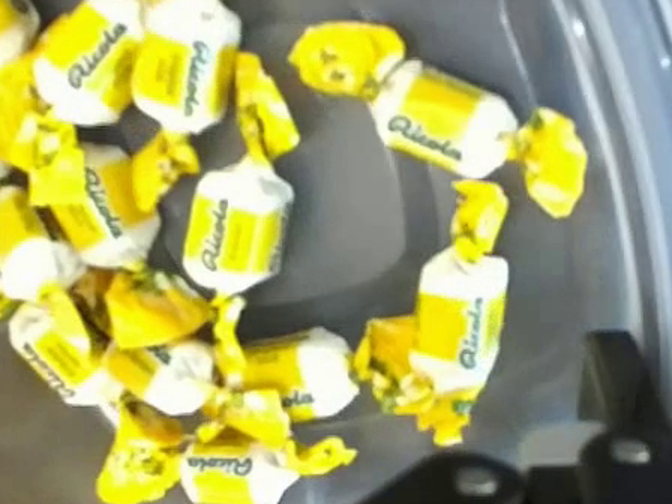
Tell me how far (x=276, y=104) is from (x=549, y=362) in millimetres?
70

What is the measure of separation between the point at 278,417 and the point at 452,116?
0.067 meters

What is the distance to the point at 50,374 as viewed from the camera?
0.218 m

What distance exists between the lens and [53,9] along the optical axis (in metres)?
0.211

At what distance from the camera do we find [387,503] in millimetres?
115

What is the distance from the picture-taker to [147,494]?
0.729 feet

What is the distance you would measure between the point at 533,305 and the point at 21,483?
11.2 cm

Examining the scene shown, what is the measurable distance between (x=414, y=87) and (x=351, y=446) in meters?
0.072

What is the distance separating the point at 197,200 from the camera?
0.676 feet

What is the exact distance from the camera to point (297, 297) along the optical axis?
218mm

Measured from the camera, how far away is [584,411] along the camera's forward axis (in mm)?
151

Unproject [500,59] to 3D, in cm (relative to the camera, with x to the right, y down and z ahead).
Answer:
(2.9, -3.4, 19.5)

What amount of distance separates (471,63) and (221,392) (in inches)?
3.09

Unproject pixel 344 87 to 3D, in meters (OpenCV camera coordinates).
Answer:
(0.002, -0.029, 0.199)

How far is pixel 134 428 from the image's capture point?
21.9 cm

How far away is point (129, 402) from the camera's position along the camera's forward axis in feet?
0.726

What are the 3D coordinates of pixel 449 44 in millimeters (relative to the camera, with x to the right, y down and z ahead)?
(20, -37, 197)
